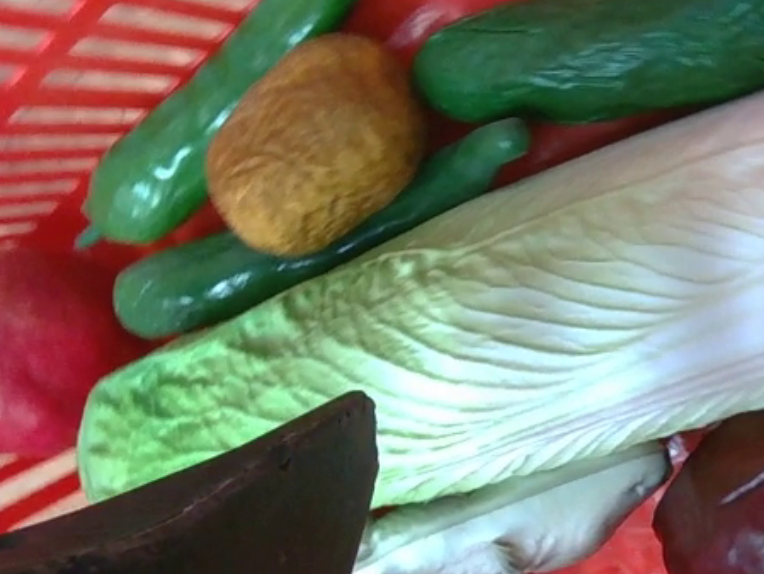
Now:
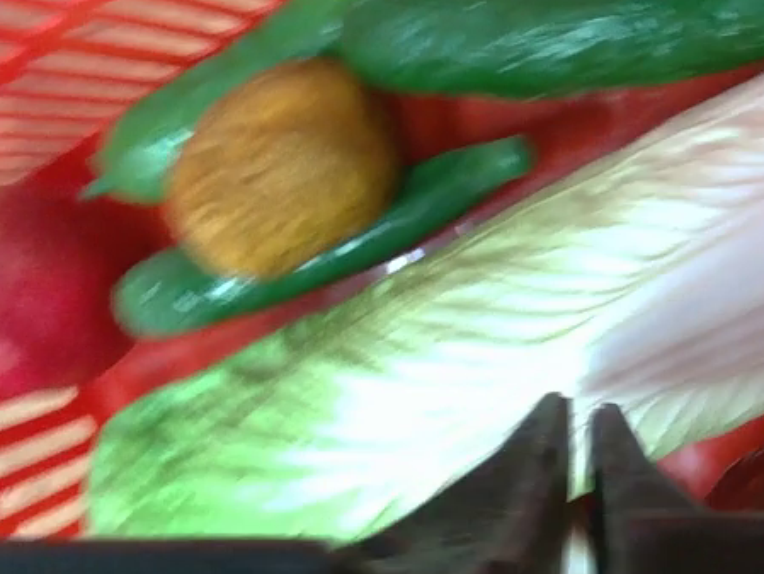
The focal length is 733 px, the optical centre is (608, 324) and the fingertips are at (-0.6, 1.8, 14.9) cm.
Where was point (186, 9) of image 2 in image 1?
[147, 45]
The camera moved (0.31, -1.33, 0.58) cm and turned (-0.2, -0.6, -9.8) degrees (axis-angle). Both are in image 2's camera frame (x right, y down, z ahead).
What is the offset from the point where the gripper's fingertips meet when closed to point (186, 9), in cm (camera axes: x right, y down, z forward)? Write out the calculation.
Same point in image 1: (147, 45)
Lens distortion: small
With the camera's turn undone = (147, 45) rotated by (0.2, 0.6, 9.8) degrees = (211, -30)
Parallax in y = -30 − 9 = -39 px
Pixels from centre = -30 − 324 = -354 px
Depth = (focal length × move down − pixels from centre × move ahead) ÷ parallax = (733 × (-1.33) − (-354) × 0.58) ÷ (-39) = (-974.89 − (-205.32)) ÷ (-39) = -769.57 ÷ (-39) = 19.7 cm
Right of the camera ≈ -11.5 cm
Down from the camera ≈ -8.6 cm
Offset = (right, down, depth) − fingertips = (-11.5, -8.6, 19.7) − (-0.6, 1.8, 14.9) = (-10.9, -10.4, 4.8) cm
Is that point where the fingertips would close? no
